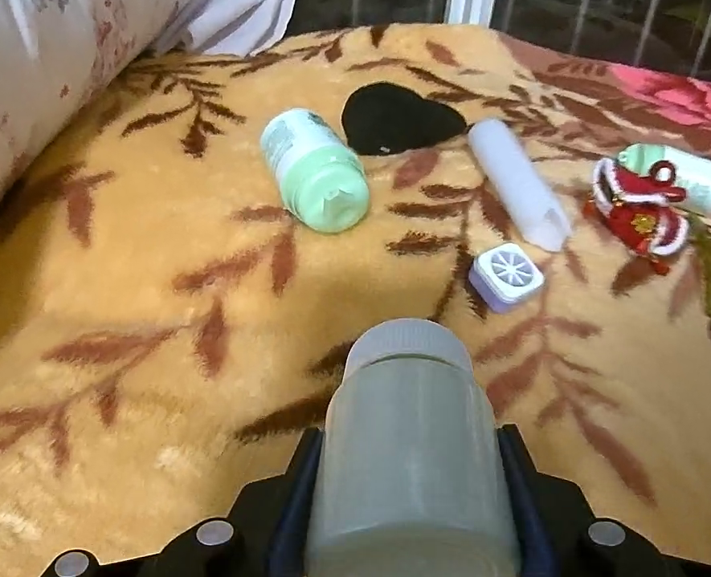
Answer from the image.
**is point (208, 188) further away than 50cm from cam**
No

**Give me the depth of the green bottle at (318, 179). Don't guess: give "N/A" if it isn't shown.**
Somewhere near 25.4cm.

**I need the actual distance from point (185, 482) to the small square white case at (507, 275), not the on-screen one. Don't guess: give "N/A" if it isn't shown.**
I get 18.0cm.

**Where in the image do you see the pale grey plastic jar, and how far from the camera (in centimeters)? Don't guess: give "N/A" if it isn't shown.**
(410, 468), 8.5cm

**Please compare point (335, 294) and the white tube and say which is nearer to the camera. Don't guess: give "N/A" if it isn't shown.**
Point (335, 294) is nearer the lens.

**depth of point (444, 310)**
The depth is 24.5cm.

